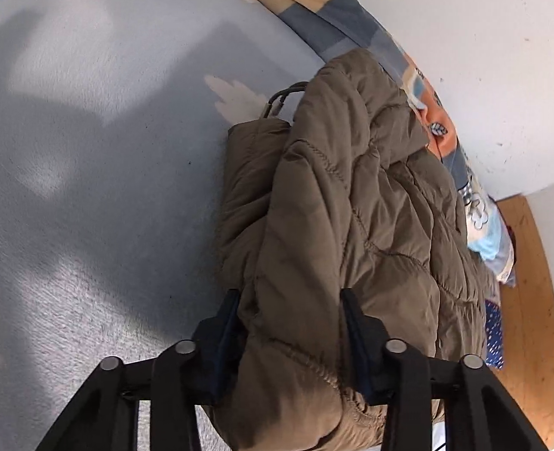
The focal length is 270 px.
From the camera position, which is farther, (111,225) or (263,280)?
(111,225)

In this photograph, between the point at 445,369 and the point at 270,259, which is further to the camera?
the point at 270,259

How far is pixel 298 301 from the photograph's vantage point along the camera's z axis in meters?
0.094

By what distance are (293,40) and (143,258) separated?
1.398 feet

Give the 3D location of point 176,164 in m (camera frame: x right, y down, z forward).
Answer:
(-0.067, -0.041, 0.166)

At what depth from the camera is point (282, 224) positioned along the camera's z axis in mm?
109

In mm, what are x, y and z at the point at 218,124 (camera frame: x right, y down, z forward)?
(-49, -82, 203)

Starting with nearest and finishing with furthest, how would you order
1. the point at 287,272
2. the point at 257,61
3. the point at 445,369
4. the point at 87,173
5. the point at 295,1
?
1. the point at 445,369
2. the point at 287,272
3. the point at 87,173
4. the point at 257,61
5. the point at 295,1

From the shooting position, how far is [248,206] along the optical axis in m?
0.141

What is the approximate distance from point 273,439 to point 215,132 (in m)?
0.200

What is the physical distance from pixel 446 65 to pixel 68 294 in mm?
1121

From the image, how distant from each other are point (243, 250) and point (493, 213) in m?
0.908

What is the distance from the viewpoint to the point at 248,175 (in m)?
0.152

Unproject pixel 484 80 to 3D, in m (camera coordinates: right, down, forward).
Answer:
(0.791, -0.564, 0.667)

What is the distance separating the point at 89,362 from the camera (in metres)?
0.091

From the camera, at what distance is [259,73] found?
10.75 inches

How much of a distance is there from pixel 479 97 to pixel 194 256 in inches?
45.59

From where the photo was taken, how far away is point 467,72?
26.58 inches

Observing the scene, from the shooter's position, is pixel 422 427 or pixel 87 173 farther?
pixel 87 173

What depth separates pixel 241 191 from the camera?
0.148 meters

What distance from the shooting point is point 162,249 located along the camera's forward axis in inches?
5.59

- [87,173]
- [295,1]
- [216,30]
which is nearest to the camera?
[87,173]

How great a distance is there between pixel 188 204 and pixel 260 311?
9.5 cm
